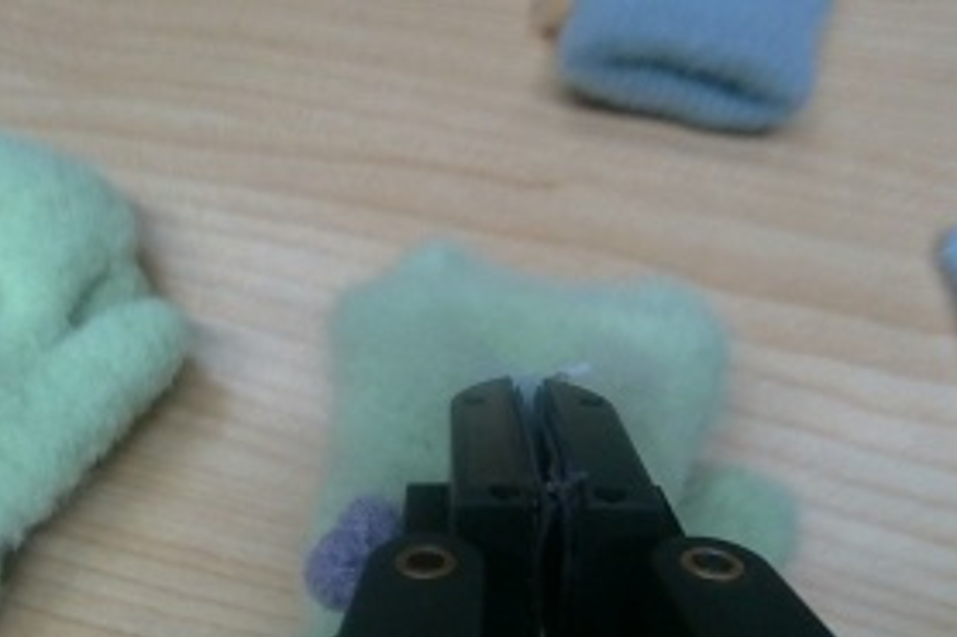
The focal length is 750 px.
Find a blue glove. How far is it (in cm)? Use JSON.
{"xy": [697, 60], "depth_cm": 16.5}
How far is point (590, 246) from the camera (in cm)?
16.5
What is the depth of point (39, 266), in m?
0.140
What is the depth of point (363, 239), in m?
0.167
